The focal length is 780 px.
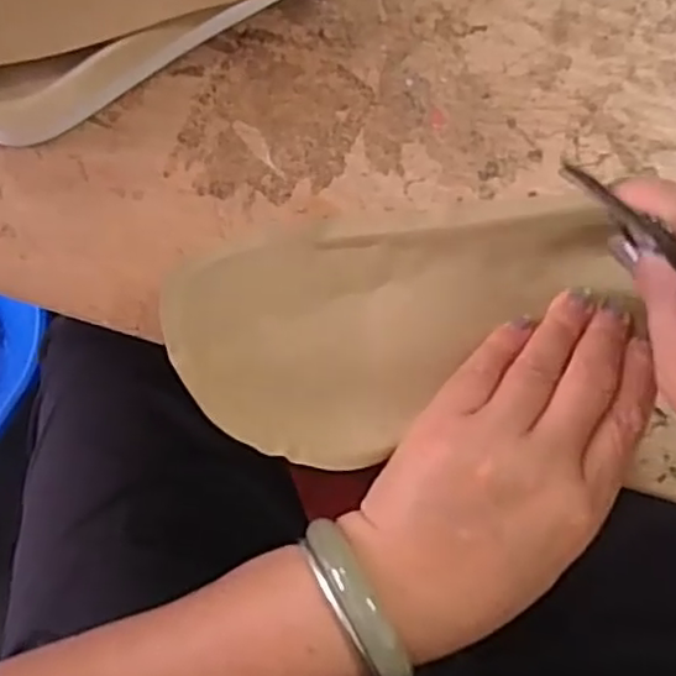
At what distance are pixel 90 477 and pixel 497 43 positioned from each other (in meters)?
0.349

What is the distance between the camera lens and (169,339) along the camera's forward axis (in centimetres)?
31.8

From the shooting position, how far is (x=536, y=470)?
0.311m

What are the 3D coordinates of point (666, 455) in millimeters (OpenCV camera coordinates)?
(143, 50, 381)

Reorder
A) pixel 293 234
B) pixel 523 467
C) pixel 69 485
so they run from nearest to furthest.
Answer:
pixel 523 467 < pixel 293 234 < pixel 69 485

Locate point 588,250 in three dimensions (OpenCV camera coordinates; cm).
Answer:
(10.9, -4.0, 36.4)

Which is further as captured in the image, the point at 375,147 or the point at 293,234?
the point at 375,147

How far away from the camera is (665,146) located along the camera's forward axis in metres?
0.404

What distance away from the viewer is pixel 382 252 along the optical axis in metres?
0.343

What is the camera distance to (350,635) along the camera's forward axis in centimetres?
31.1

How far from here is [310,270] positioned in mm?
340

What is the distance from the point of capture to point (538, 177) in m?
0.390

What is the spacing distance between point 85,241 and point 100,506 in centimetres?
20.2

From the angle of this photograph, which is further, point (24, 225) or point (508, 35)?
point (508, 35)

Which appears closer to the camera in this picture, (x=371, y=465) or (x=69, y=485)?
(x=371, y=465)

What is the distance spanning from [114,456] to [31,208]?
0.192m

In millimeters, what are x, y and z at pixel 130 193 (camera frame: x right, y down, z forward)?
(-100, -70, 360)

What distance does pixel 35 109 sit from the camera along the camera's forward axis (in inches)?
12.91

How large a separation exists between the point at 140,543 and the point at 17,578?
105mm

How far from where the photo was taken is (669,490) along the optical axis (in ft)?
1.241

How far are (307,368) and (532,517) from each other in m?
0.102

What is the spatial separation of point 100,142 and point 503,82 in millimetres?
203

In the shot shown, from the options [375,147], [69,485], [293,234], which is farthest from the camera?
[69,485]
